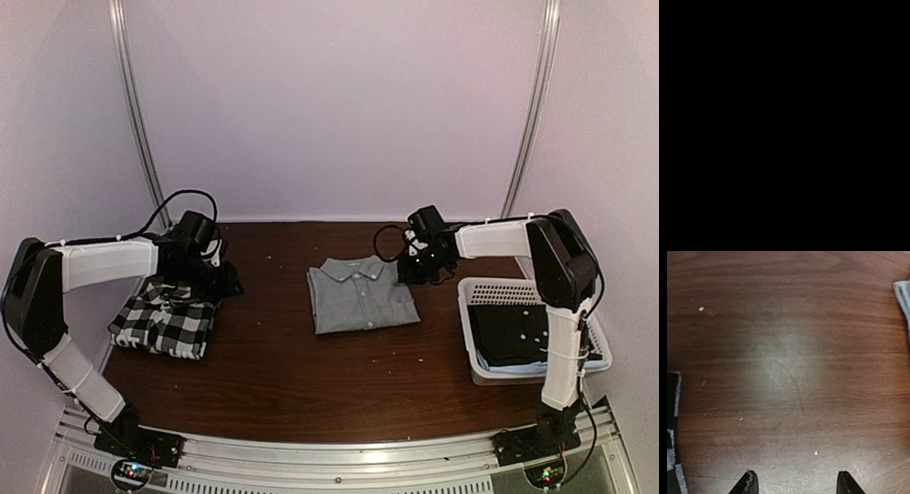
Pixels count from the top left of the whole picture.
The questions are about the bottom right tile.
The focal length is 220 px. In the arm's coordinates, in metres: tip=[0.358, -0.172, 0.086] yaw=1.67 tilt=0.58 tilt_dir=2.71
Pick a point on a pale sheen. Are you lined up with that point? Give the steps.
Pale sheen: at (776, 360)
Going straight down, the gripper lands at: (765, 440)
Error right in the image ~ 0.008 m
Error up in the image ~ 0.063 m
Image right, in the arm's axes = (cos(yaw), sin(yaw)) = (cos(1.67), sin(1.67)) = (-0.099, 0.995)
Image up, in the arm's axes = (-sin(yaw), cos(yaw)) = (-0.995, -0.099)
Move = error right * image right + error up * image up = 0.008 * (-0.099, 0.995) + 0.063 * (-0.995, -0.099) = (-0.063, 0.002) m
Target = tip + move = (0.358, -0.172) + (-0.063, 0.002) = (0.295, -0.170) m
Distance to move = sqrt((-0.063)**2 + 0.002**2) = 0.063 m
Lined up (within 0.02 m)? 0.063 >= 0.02, so no
